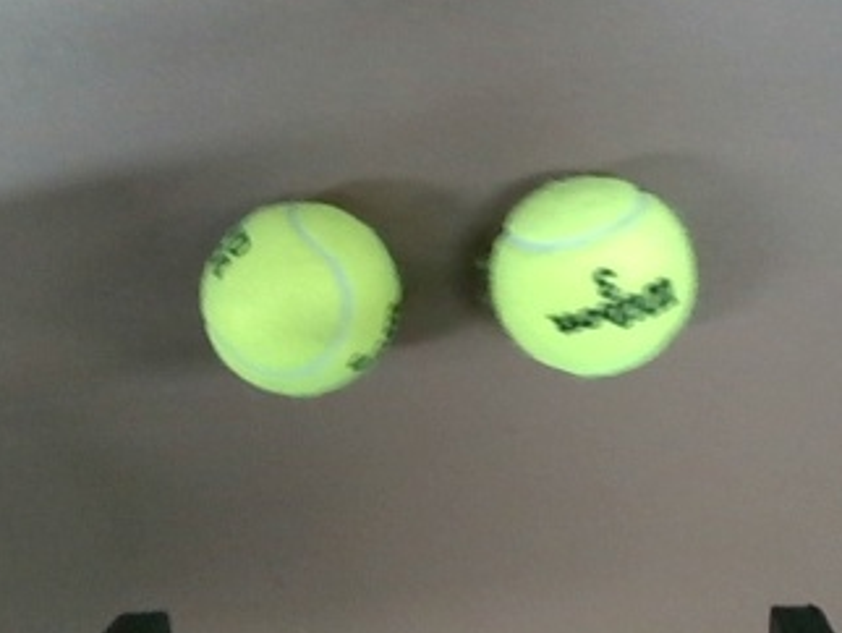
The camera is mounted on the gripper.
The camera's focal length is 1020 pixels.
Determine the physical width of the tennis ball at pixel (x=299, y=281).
0.064 m.
